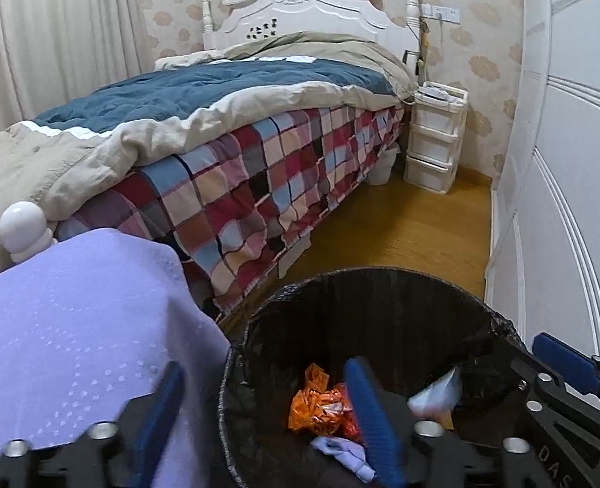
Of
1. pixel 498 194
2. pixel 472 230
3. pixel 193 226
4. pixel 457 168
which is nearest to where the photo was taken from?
pixel 193 226

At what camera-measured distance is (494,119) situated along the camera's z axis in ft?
5.020

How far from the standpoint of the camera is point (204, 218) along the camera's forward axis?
1.715 ft

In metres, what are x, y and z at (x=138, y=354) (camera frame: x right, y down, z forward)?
(-0.090, 0.060, 0.153)

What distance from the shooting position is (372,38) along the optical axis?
1573 mm

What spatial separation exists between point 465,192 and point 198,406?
6.109 ft

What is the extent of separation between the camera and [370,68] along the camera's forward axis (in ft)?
4.117

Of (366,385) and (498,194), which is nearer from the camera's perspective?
(366,385)

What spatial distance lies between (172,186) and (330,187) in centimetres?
58.7

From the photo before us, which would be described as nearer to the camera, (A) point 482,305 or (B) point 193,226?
(A) point 482,305

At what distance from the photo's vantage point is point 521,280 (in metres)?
0.647

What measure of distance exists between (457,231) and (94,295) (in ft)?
4.813

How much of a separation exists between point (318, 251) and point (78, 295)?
3.489 feet

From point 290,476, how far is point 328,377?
14.5cm

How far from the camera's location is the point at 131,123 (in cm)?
37.3

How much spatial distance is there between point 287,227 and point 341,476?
0.612m

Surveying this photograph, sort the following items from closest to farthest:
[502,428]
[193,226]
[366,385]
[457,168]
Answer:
[366,385]
[502,428]
[193,226]
[457,168]

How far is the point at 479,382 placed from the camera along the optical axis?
0.844ft

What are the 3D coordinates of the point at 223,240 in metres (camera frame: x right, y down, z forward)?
(-0.140, -0.008, 0.578)

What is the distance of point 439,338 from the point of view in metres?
0.308

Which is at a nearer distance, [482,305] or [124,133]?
[482,305]

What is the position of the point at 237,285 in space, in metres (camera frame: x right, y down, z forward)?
(-0.128, 0.086, 0.646)

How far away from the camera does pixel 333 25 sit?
1629 millimetres
